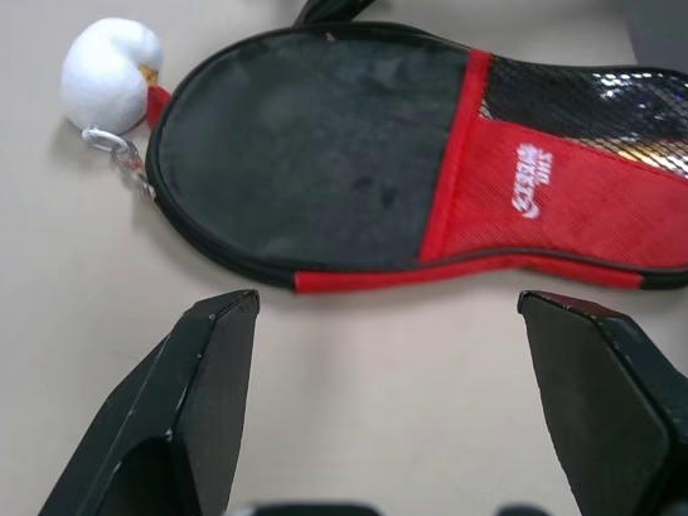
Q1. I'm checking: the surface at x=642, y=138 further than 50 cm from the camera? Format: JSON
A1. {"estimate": false}

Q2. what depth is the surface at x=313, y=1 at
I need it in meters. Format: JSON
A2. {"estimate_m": 0.289}

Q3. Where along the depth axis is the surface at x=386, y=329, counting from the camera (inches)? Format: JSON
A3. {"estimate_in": 8.3}

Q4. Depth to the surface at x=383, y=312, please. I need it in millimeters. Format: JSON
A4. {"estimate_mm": 216}

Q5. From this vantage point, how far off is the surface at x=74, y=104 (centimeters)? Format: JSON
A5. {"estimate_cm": 25.0}

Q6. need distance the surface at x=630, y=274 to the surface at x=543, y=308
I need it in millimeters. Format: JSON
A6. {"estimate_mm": 135}

